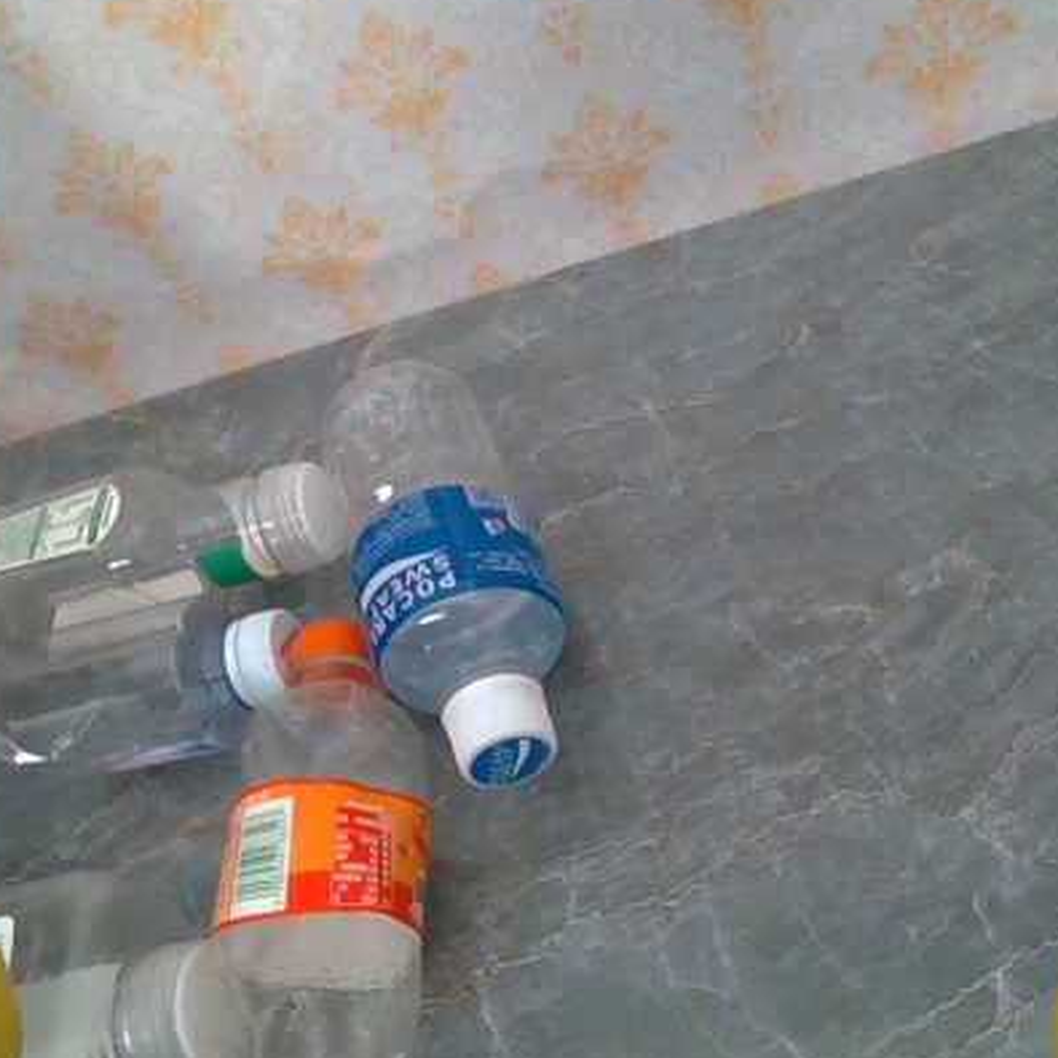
For it to be horizontally centred in the picture, the orange-label bottle at pixel column 320, row 845 would have to travel to the right.
Sliding the blue Pocari bottle at pixel column 456, row 595 over to the orange-label bottle at pixel column 320, row 845 would move it in the image in this vertical direction: down.
